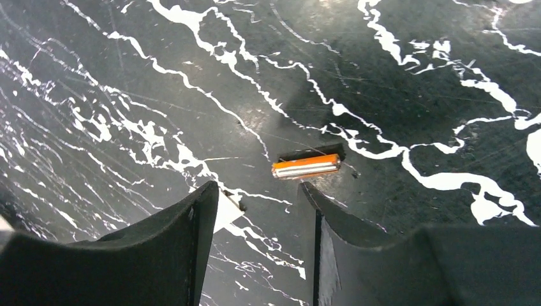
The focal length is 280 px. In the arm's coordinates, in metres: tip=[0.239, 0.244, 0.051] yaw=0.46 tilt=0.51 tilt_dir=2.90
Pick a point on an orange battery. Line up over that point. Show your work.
Orange battery: at (321, 165)
Going straight down, the gripper lands at: (281, 153)
Offset right in the picture ≈ 0.027 m
Offset up in the picture ≈ 0.001 m
Picture right, in the arm's axes = (cos(yaw), sin(yaw)) = (cos(0.46), sin(0.46)) = (0.896, 0.444)
Picture up, in the arm's axes = (-sin(yaw), cos(yaw)) = (-0.444, 0.896)
Move = offset right × picture right + offset up × picture up = 0.027 × (0.896, 0.444) + 0.001 × (-0.444, 0.896) = (0.024, 0.013) m
New position = tip + move = (0.239, 0.244) + (0.024, 0.013) = (0.263, 0.257) m
Distance to move = √(0.024² + 0.013²) = 0.027 m
Lined up to begin with (within 0.02 m)? 0.027 ≥ 0.02, so no
